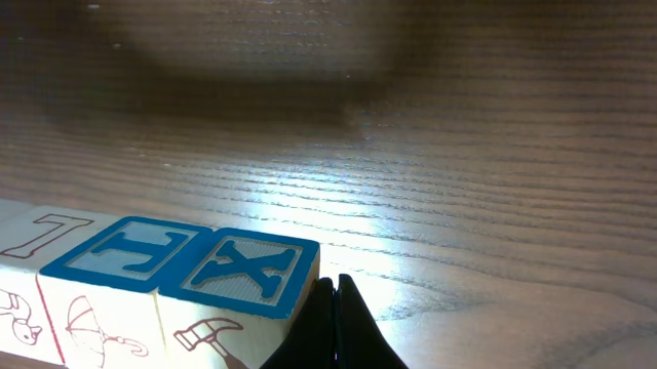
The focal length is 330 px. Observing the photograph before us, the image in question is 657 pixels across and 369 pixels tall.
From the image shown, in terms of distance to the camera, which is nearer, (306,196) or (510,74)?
(510,74)

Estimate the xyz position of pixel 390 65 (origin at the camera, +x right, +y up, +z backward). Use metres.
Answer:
(0.027, 0.049, -0.137)

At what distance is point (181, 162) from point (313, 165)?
68 millimetres

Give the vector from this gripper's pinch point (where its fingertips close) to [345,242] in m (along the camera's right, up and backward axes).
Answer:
(0.010, 0.005, -0.071)

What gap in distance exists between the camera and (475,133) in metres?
0.14

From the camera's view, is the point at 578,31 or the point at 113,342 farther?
the point at 578,31

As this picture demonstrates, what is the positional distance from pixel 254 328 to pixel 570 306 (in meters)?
0.16

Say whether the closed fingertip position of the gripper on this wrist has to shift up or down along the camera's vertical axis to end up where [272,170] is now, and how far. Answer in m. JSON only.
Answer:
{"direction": "up", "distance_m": 0.041}

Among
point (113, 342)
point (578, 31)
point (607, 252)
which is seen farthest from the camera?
point (607, 252)

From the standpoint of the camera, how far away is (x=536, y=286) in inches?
6.14

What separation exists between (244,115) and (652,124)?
16.6 centimetres

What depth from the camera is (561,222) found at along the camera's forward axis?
14.5 centimetres

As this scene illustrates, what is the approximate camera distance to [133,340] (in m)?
0.09

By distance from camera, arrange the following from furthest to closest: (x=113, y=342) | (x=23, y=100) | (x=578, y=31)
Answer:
1. (x=23, y=100)
2. (x=578, y=31)
3. (x=113, y=342)

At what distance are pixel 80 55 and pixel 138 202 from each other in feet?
0.25

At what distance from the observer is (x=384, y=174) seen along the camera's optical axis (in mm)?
152

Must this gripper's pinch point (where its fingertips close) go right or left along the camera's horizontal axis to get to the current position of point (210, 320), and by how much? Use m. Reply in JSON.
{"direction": "left", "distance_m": 0.028}

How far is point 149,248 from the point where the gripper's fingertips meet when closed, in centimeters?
5.5

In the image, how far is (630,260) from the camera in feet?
0.47

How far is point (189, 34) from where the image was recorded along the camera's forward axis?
0.15 m

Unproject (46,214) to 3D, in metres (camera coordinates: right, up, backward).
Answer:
(-0.099, -0.011, -0.117)

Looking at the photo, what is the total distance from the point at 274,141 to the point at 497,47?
10.0 centimetres

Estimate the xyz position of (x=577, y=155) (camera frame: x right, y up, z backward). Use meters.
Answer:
(0.103, 0.011, -0.135)

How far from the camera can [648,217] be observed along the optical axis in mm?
138

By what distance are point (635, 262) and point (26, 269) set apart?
224 millimetres

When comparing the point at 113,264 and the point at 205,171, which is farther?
the point at 205,171

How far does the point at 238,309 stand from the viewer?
79mm
